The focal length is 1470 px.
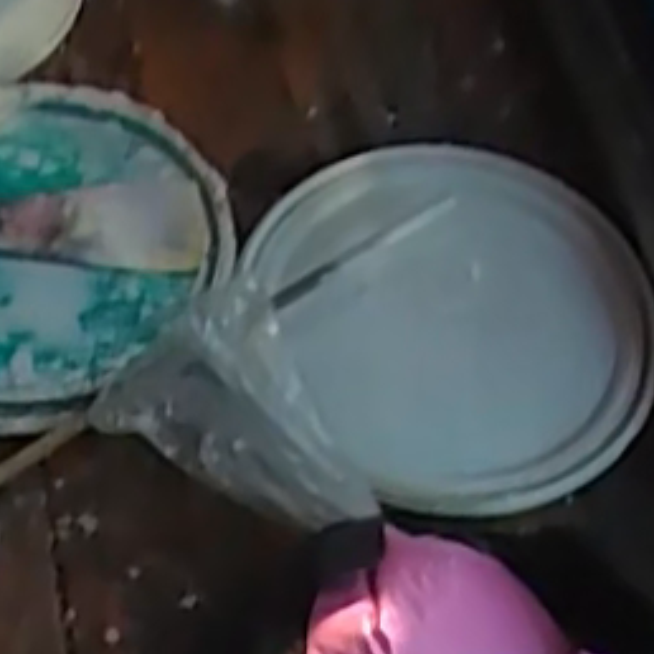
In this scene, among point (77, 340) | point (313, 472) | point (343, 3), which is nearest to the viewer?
point (313, 472)

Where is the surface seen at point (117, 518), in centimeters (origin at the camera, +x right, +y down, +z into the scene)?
(-8.4, 7.7, 58.2)

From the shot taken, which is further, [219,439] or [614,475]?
[614,475]

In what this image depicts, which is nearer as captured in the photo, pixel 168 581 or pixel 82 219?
pixel 168 581

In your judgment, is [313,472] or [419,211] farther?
[419,211]

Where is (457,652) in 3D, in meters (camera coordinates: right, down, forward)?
(0.043, 0.109, 0.488)

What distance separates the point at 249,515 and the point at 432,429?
95mm

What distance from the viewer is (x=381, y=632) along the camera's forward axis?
1.581 feet

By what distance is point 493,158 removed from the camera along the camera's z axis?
0.698 meters

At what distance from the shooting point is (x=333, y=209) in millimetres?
672

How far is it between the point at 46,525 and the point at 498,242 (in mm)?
235

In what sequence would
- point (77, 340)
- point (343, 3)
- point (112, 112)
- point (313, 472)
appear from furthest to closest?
point (343, 3)
point (112, 112)
point (77, 340)
point (313, 472)

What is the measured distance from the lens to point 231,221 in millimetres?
662

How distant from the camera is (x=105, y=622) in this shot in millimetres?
560

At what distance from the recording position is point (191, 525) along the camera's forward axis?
0.574m

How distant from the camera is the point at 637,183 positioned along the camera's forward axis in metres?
0.691

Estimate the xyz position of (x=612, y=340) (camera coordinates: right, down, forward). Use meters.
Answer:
(0.121, 0.006, 0.638)

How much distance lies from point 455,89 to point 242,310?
247 millimetres

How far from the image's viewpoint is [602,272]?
25.79 inches

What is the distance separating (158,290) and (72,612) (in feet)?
0.473

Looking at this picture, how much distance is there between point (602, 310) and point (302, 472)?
175 mm

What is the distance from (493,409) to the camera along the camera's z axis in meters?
0.623

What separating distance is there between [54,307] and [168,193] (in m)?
0.078
